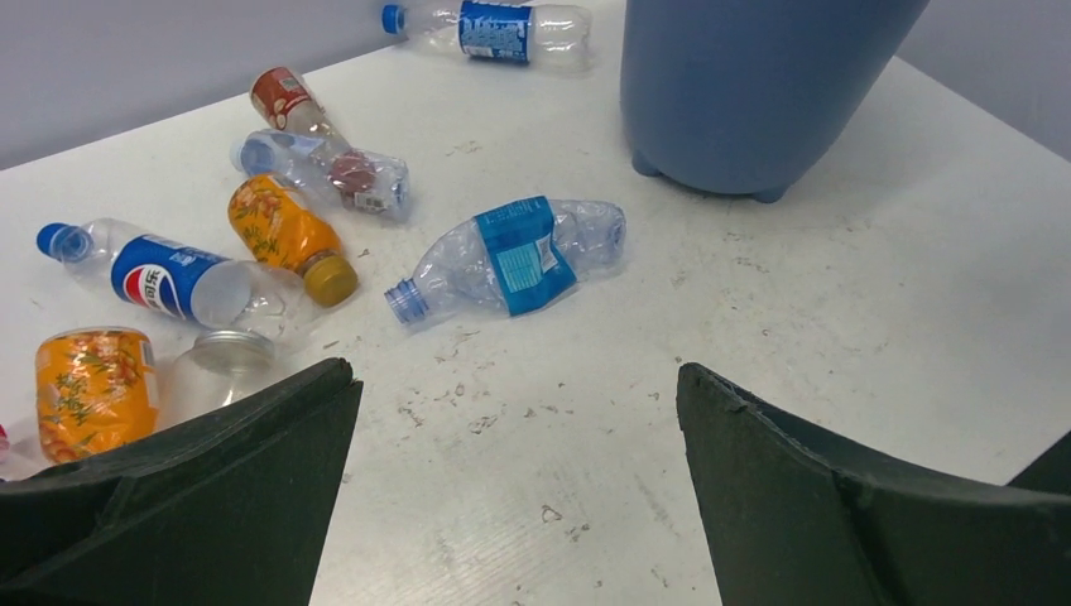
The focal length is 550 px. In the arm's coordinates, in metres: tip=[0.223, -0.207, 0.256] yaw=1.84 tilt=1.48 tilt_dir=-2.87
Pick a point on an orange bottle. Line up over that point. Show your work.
Orange bottle: pixel (288, 236)
Spot straight below the gripper: (518, 547)
Error right in the picture ≈ -0.188 m
Error up in the picture ≈ 0.216 m
Picture right, in the arm's axes = (cos(yaw), sin(yaw)) = (cos(1.84), sin(1.84)) = (-0.266, 0.964)
Picture up, in the arm's axes = (-sin(yaw), cos(yaw)) = (-0.964, -0.266)
Move = error right × picture right + error up × picture up = -0.188 × (-0.266, 0.964) + 0.216 × (-0.964, -0.266) = (-0.158, -0.239) m
New position = tip + move = (0.223, -0.207) + (-0.158, -0.239) = (0.065, -0.446) m
Distance to move = √((-0.158)² + (-0.239)²) = 0.287 m
Lined up to begin with (within 0.02 m)? 0.287 ≥ 0.02, so no
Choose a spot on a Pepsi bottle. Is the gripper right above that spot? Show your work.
Pepsi bottle: pixel (239, 296)
Spot straight below the gripper: (518, 547)
Error right in the picture ≈ -0.214 m
Error up in the picture ≈ 0.163 m
Picture right, in the arm's axes = (cos(yaw), sin(yaw)) = (cos(1.84), sin(1.84)) = (-0.266, 0.964)
Picture up, in the arm's axes = (-sin(yaw), cos(yaw)) = (-0.964, -0.266)
Move = error right × picture right + error up × picture up = -0.214 × (-0.266, 0.964) + 0.163 × (-0.964, -0.266) = (-0.100, -0.250) m
New position = tip + move = (0.223, -0.207) + (-0.100, -0.250) = (0.123, -0.457) m
Distance to move = √((-0.100)² + (-0.250)²) = 0.269 m
Lined up (within 0.02 m)? 0.269 ≥ 0.02, so no
